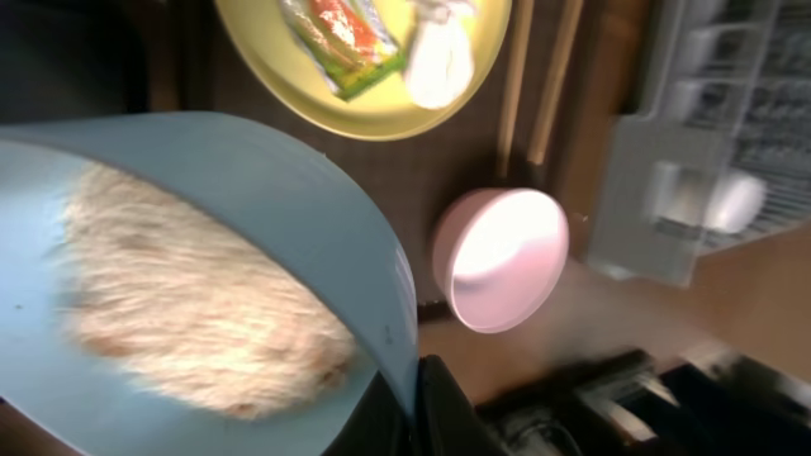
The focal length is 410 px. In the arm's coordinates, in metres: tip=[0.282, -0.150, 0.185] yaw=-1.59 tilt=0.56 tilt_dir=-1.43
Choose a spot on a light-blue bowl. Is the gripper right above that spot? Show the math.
Light-blue bowl: at (243, 171)
Spot straight below the gripper: (241, 184)
Gap right in the image ≈ -0.027 m
Gap up in the image ≈ 0.047 m
Image right, in the arm's axes = (cos(yaw), sin(yaw)) = (cos(-1.59), sin(-1.59)) = (-0.019, -1.000)
Image up, in the arm's axes = (-sin(yaw), cos(yaw)) = (1.000, -0.019)
Move = gap right × image right + gap up × image up = -0.027 × (-0.019, -1.000) + 0.047 × (1.000, -0.019) = (0.048, 0.026) m
New position = tip + move = (0.282, -0.150) + (0.048, 0.026) = (0.330, -0.124) m
Length of the move = √(0.048² + 0.026²) = 0.055 m
Lined up (within 0.02 m)? 0.055 ≥ 0.02, so no
